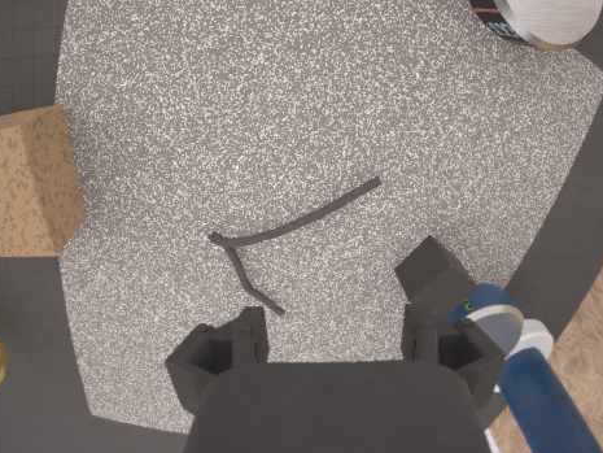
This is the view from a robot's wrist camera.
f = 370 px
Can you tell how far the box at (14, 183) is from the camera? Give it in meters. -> 0.149
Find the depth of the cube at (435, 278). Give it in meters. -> 0.214
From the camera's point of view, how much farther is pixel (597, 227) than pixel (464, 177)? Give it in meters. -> 0.036
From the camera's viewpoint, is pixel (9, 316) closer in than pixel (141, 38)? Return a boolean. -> false
